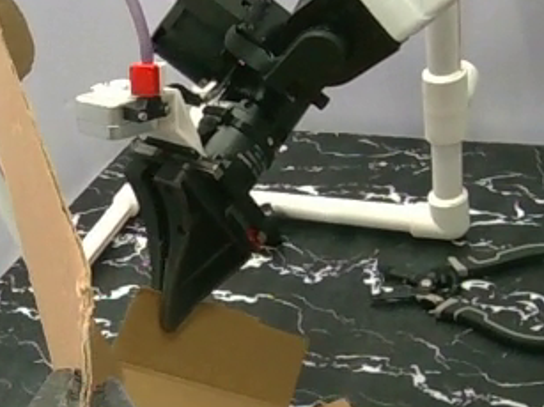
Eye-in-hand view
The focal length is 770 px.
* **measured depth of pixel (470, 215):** 0.807 metres.
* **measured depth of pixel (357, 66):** 0.508 metres.
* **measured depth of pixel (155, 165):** 0.514 metres.
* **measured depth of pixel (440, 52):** 0.662 metres.
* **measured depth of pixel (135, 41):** 1.064 metres.
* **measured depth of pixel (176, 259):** 0.527 metres.
